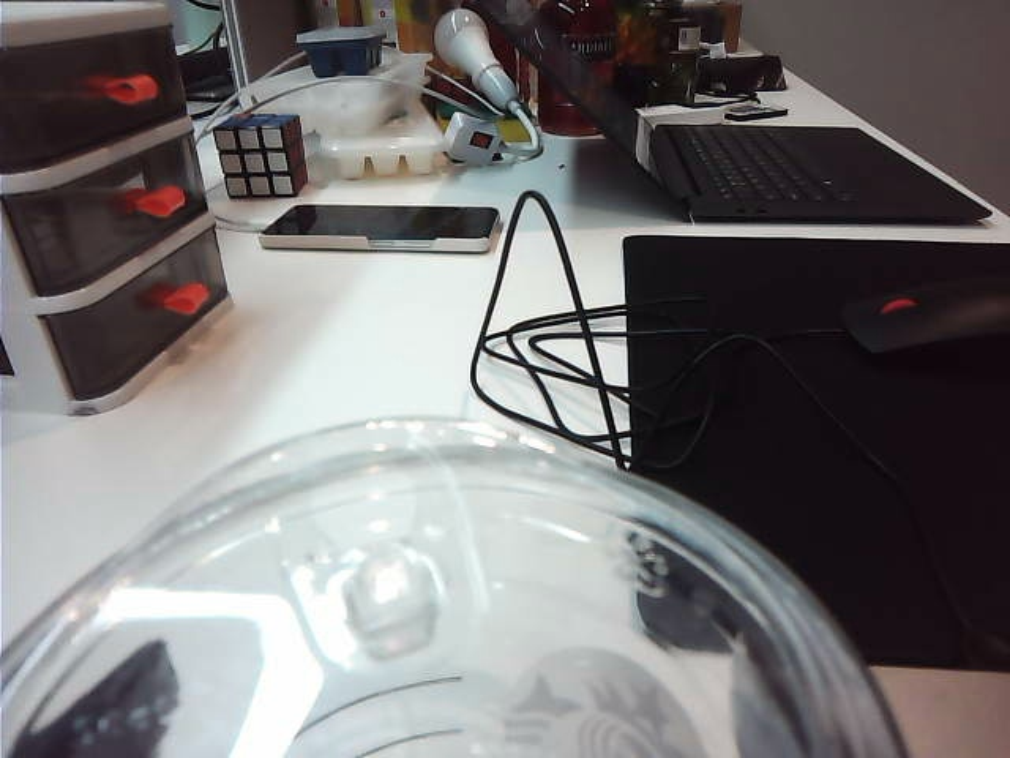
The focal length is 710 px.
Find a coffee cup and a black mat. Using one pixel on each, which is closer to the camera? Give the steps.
Coffee cup: pixel (444, 618), depth ≈ 21.1 cm
Black mat: pixel (788, 411), depth ≈ 30.8 cm
Comparison: 21.1 < 30.8
Closer to the camera: coffee cup
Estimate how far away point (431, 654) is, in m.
0.202
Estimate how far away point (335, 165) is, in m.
0.652
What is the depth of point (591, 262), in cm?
47.7
